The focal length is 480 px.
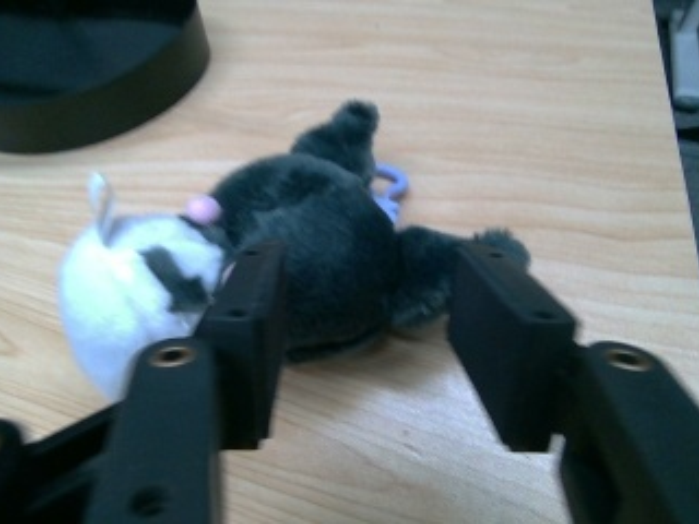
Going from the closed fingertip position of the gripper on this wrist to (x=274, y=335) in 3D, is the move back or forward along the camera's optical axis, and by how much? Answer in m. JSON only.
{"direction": "back", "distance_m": 0.029}

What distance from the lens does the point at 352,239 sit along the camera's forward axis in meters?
0.140

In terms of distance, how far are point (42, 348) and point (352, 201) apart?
4.95 inches

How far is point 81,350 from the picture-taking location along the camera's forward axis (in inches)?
5.07

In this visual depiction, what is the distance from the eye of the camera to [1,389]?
0.158 m

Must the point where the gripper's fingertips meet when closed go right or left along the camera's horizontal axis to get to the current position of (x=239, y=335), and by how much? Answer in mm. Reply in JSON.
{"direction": "left", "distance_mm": 21}

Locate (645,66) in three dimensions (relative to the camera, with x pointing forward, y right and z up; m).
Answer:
(0.250, 0.152, 0.101)

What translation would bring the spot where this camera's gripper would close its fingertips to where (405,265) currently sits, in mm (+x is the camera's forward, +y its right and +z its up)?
(36, 13, 5)

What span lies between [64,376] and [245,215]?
87mm

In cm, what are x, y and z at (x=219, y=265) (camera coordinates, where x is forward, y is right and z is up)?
(13.2, -3.7, -0.1)

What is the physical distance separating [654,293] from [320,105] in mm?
172

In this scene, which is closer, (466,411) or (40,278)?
(466,411)

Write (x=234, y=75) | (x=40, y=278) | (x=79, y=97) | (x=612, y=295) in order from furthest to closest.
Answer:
(x=234, y=75)
(x=79, y=97)
(x=40, y=278)
(x=612, y=295)

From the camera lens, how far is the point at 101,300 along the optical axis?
0.126 m

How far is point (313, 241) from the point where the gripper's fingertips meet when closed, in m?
0.030

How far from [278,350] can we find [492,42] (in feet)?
0.832

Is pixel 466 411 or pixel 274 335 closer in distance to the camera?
pixel 274 335

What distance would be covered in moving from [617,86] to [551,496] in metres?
0.204

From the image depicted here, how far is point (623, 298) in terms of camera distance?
16.7 cm

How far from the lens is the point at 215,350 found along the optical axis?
0.238 ft

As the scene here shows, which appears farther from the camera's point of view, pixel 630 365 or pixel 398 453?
pixel 398 453

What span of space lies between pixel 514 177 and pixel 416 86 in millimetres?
82

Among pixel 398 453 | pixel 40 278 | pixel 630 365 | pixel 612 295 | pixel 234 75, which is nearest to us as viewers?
pixel 630 365

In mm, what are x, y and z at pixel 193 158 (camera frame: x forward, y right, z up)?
(228, -76, 51)

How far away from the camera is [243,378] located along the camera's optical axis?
0.240 ft

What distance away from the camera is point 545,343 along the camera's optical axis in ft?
0.241

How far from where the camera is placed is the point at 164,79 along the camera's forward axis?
24.5cm
